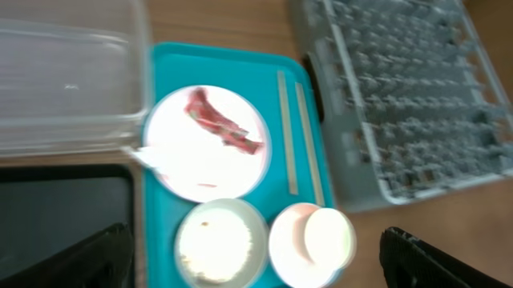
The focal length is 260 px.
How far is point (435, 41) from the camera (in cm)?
67.5
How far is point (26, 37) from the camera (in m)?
0.35
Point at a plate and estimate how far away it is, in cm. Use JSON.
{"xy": [207, 131], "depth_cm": 40.9}
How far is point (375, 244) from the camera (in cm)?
48.5
